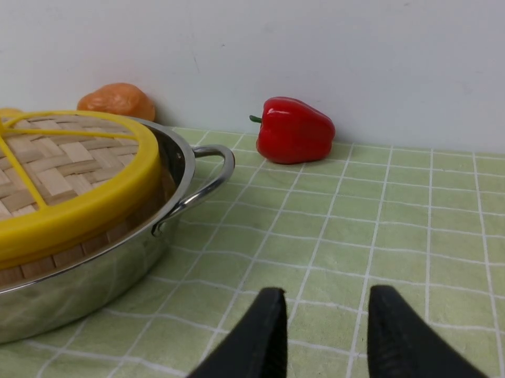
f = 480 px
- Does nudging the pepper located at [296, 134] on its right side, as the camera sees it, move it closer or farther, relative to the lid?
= closer
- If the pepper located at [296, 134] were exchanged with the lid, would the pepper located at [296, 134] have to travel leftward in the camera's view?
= yes
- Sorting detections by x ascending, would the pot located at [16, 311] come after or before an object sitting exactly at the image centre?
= before
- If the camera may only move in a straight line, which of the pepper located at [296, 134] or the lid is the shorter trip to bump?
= the lid
